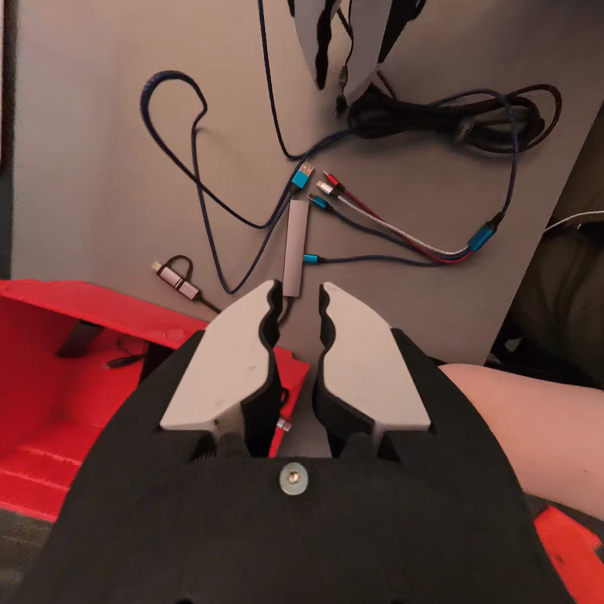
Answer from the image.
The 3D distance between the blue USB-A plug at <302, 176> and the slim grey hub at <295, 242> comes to seven centimetres.
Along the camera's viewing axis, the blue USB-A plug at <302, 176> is twenty-seven centimetres out.
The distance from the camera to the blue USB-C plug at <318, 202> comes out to twenty-seven centimetres.
